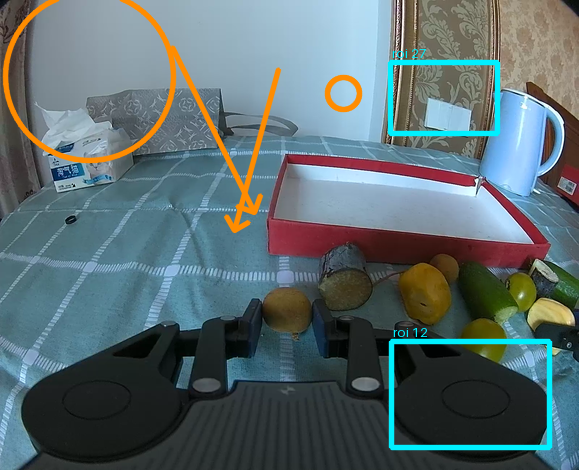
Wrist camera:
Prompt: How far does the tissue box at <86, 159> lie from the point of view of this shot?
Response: Approximately 0.323 m

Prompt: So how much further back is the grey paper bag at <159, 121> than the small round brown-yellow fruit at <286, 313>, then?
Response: Approximately 0.297 m

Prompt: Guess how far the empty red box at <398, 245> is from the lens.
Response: Approximately 0.206 m

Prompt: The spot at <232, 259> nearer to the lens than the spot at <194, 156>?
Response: Yes

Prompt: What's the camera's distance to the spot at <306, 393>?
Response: Approximately 0.058 m

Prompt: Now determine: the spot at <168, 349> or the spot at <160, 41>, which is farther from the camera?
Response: The spot at <160, 41>

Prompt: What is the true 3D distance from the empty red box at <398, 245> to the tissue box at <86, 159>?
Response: Approximately 0.439 m

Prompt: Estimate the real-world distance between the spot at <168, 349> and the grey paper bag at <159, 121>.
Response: Approximately 0.490 m

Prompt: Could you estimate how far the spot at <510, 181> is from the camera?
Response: Approximately 0.443 m

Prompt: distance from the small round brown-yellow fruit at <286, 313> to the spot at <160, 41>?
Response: Approximately 0.848 m

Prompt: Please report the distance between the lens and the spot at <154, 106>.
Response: Approximately 0.422 m

